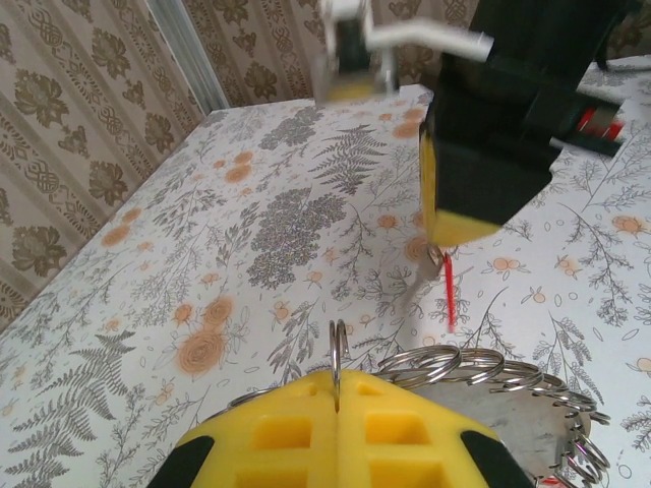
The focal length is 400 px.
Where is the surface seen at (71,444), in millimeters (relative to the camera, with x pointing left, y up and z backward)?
(206, -160, -314)

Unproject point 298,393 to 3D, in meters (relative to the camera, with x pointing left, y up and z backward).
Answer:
(0.006, -0.030, -0.079)

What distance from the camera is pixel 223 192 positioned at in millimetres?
529

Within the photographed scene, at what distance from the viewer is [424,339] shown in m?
0.30

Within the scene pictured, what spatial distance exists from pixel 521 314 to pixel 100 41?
2.195ft

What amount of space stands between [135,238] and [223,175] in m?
0.14

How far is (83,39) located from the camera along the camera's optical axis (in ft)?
1.84

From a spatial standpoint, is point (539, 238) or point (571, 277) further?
point (539, 238)

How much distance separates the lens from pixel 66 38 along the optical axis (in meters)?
0.54

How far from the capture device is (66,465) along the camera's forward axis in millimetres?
302

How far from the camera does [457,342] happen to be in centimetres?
28.9

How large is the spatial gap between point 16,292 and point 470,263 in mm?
532

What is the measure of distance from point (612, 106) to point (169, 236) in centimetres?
45.7

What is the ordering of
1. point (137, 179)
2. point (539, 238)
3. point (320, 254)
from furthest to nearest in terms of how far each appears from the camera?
point (137, 179) > point (320, 254) > point (539, 238)

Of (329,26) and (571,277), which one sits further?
(571,277)

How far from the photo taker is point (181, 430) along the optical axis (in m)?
0.30

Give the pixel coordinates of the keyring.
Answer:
[478,366]

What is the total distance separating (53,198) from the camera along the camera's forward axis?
52.7 cm
